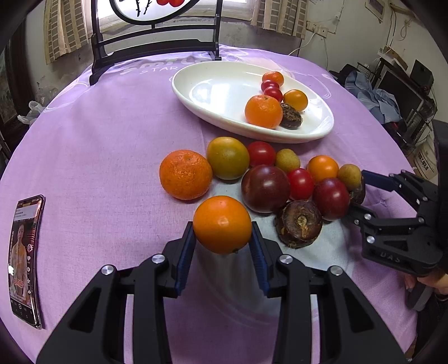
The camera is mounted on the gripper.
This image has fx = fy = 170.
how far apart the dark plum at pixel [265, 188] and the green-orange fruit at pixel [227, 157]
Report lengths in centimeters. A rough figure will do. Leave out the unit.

4

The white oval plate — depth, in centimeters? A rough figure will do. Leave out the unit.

16

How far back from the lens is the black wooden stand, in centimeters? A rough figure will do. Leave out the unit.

33

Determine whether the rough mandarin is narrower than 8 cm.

yes

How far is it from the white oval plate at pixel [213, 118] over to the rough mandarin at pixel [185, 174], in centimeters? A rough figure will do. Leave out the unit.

7

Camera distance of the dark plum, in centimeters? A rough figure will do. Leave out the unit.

12

